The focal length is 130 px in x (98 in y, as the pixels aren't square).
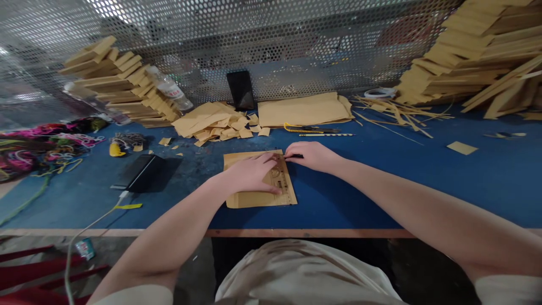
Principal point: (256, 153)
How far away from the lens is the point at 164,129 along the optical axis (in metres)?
0.554

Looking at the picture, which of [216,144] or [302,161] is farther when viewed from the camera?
[216,144]

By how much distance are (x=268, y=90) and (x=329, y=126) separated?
38.8cm

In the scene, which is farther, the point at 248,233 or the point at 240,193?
the point at 240,193

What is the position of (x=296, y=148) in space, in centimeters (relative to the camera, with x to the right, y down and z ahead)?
(9.5, -1.7, 31.6)

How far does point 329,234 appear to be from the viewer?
0.246 m

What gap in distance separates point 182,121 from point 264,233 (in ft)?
1.672

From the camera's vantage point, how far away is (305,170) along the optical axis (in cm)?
31.7

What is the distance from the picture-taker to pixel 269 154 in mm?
346

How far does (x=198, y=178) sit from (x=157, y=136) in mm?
327

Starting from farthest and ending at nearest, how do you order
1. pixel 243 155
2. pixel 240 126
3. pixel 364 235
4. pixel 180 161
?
1. pixel 240 126
2. pixel 180 161
3. pixel 243 155
4. pixel 364 235

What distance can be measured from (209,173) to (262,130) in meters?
0.242

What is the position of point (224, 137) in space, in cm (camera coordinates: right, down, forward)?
(-10.4, -7.5, 45.3)

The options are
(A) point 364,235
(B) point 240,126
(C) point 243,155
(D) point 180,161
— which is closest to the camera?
(A) point 364,235

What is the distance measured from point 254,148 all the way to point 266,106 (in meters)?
0.258

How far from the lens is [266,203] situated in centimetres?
29.1

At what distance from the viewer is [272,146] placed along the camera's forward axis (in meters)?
0.399

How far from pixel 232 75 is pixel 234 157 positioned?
14.73 inches

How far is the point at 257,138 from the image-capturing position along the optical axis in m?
0.434

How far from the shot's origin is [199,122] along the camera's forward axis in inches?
18.75

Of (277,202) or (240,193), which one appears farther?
(240,193)

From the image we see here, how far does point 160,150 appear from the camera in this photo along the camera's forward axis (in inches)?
18.24

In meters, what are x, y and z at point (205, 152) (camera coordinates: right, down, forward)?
(-0.158, -0.006, 0.426)
